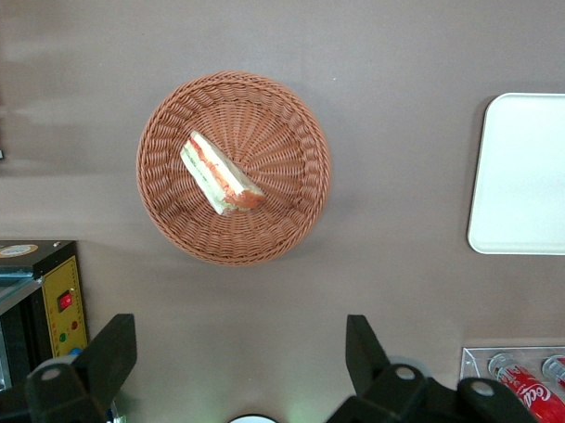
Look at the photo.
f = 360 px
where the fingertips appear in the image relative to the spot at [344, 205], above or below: below
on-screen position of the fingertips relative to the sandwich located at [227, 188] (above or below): below
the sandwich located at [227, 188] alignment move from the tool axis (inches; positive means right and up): -1.7, +0.8
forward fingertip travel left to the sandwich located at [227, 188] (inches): 13.0
